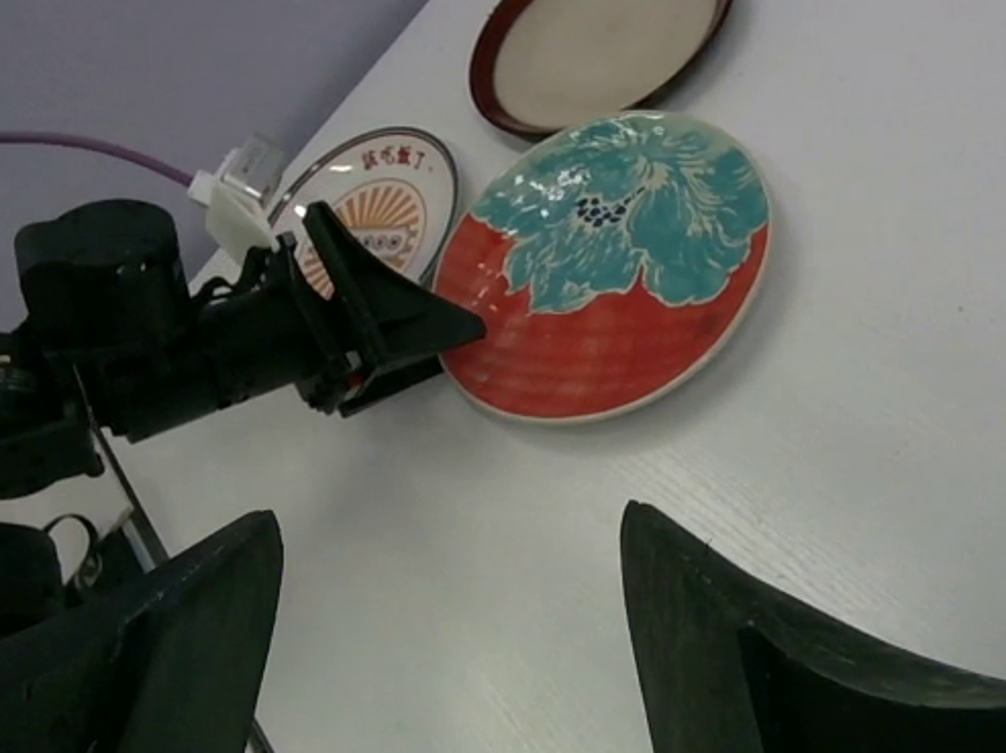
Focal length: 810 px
Width across the floral plate at (609, 260), please. Answer in mm. Number only.
210
Distance, the floral plate at (609, 260) to the white plate at (386, 182)? Answer in mm. Number only.
227
Say the depth of the white plate at (386, 182). Answer in mm. Number only.
632
